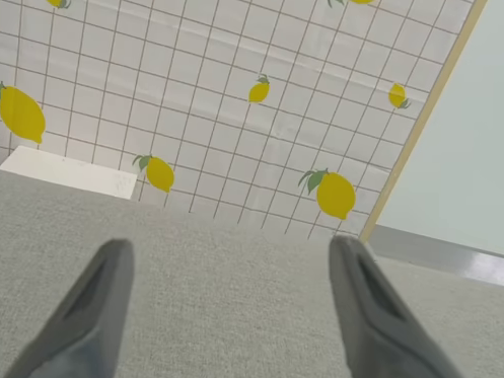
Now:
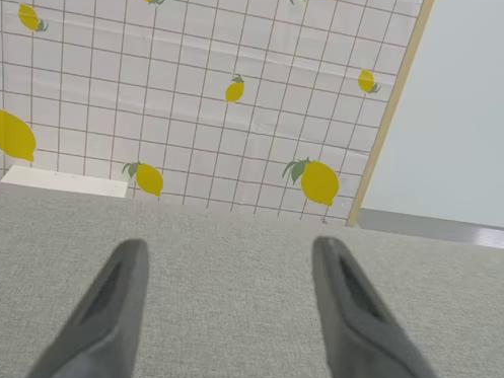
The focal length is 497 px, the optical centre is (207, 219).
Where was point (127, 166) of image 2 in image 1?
[138, 158]
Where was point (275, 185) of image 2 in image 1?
[289, 194]
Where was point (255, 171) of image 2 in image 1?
[270, 177]
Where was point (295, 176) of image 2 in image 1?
[311, 186]
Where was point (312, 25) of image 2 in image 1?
[348, 32]
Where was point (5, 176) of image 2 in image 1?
[10, 158]
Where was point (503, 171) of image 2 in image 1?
out of view
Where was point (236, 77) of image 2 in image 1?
[262, 77]
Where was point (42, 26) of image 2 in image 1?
[64, 3]
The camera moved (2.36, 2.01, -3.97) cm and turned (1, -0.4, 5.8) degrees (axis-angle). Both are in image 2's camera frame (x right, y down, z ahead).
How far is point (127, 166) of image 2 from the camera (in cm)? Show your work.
Match in image 1: (138, 158)
Lens distortion: small
Without the rotation = (138, 158) rotated by (-1, 0.4, -5.8) degrees = (136, 174)
Disparity in x = 136 - 127 = 9 px, too small to triangulate
Estimated depth ≈ 95.5 cm
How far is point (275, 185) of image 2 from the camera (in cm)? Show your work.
Match in image 1: (289, 194)
Lens distortion: small
Without the rotation = (289, 194) rotated by (-1, 0.4, -5.8) degrees = (290, 194)
Disparity in x = 290 - 275 = 15 px
Pixels from centre = 290 - 207 = 83 px
Depth = (focal length × move right - pixels from centre × move ahead) / disparity = (497 × 2.36 - 83 × (-3.97)) / 15 = (1172.92 - (-329.51)) / 15 = 1502.43 / 15 = 100.2 cm
